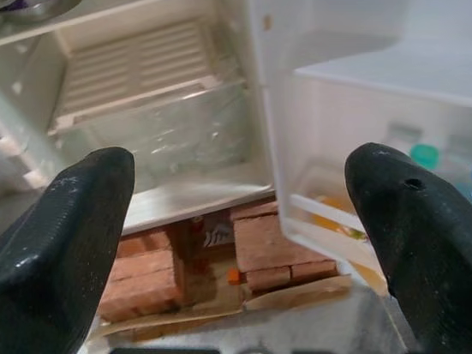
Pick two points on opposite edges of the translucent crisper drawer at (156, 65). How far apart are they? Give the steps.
Real size ≈ 32.1 cm
Edge pixels: (60, 93), (212, 50)
Size in the image = √((212 - 60)² + (93 - 50)²) = 158 px
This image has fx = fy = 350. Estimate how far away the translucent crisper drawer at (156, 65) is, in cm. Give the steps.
Distance from the camera = focal length · real size / size in the image = 350 · 32.1 / 158 = 71.1 cm
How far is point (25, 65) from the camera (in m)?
0.62
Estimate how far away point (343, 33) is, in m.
0.37
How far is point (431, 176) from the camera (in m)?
0.07
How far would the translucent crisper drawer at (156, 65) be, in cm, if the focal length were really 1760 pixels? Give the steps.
Distance from the camera = focal length · real size / size in the image = 1760 · 32.1 / 158 = 357.6 cm
